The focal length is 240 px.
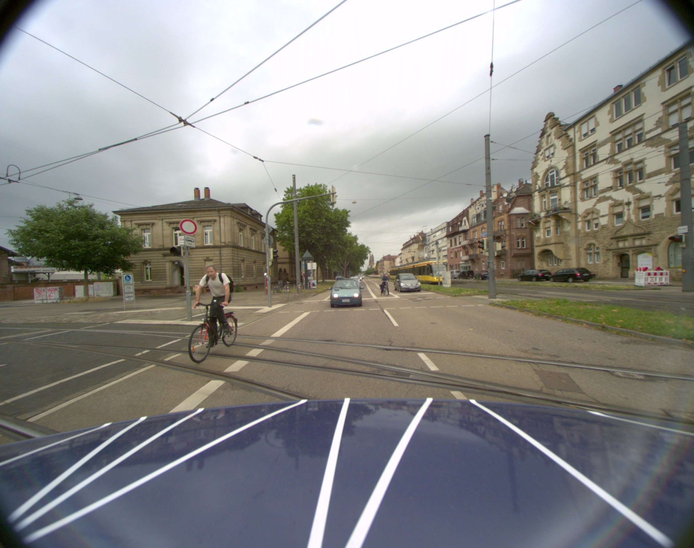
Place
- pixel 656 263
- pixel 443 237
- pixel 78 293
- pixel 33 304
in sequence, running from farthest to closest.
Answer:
1. pixel 443 237
2. pixel 78 293
3. pixel 33 304
4. pixel 656 263

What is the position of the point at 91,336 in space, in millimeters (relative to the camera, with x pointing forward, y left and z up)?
(8094, 8538, -1970)

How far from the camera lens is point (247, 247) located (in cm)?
3151

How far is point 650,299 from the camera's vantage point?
1133 centimetres

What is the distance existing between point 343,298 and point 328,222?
28585mm

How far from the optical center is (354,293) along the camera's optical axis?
1200 cm

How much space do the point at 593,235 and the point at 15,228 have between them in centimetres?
5298

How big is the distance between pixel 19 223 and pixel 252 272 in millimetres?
18879

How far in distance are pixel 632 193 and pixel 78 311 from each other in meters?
46.7

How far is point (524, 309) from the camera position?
8987 millimetres

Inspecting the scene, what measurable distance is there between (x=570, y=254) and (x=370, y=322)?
111 ft

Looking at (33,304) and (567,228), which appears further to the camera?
(567,228)

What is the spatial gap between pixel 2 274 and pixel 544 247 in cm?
8916

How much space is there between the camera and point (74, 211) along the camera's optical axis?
804 inches

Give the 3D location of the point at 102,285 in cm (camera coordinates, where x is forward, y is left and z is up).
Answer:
(2764, 2782, -104)

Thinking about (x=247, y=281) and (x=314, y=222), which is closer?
(x=247, y=281)

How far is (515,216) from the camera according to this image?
41000 mm

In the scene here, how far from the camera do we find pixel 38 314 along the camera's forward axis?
1554 cm

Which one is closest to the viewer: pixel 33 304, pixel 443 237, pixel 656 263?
pixel 656 263

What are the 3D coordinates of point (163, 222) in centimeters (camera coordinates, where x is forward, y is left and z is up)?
(2780, 2107, 619)

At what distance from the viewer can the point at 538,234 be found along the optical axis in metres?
34.7

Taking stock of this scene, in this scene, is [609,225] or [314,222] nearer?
[609,225]

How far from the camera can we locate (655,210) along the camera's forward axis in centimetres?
2132
